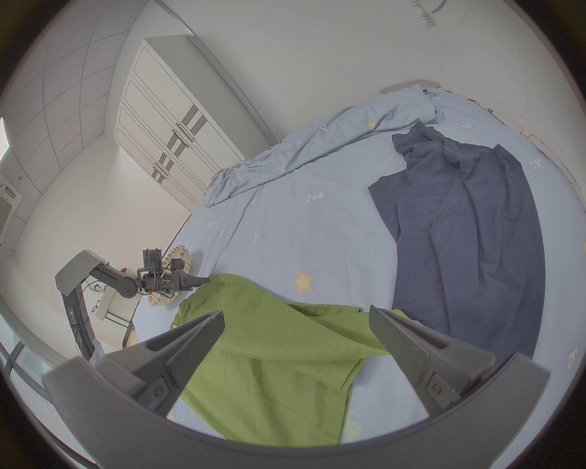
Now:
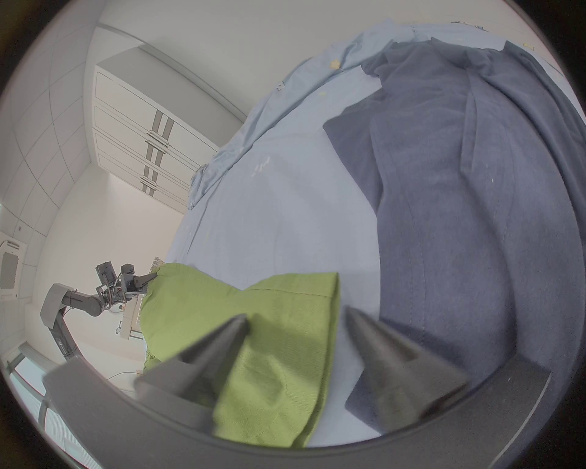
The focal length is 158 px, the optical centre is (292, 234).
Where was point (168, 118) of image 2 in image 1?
[202, 116]
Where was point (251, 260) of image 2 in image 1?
[324, 258]
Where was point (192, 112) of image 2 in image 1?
[225, 117]
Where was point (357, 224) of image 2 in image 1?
[388, 246]
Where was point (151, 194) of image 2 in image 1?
[159, 181]
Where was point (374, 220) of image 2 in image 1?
[395, 246]
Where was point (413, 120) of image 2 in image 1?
[417, 205]
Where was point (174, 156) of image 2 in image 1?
[196, 152]
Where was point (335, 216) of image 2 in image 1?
[377, 241]
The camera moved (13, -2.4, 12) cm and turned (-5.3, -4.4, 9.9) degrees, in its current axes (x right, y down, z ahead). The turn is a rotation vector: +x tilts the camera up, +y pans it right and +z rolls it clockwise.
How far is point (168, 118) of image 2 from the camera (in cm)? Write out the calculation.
In image 1: (202, 116)
Lens distortion: too large to triangulate
Depth by eye ≈ 83.4 cm
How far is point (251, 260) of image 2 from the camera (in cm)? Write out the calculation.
In image 1: (324, 258)
Lens distortion: small
Corrected for the turn = (324, 258) rotated by (5.3, 4.4, -9.9) degrees = (339, 237)
Parallax in x = 339 − 251 = 88 px
Pixels from centre = 339 − 292 = 47 px
Depth = (focal length × move right − pixels from centre × move ahead) ÷ parallax = (158 × 13 − 47 × 12) ÷ 88 = (2054 − 564) ÷ 88 = 1490 ÷ 88 = 16.9 cm
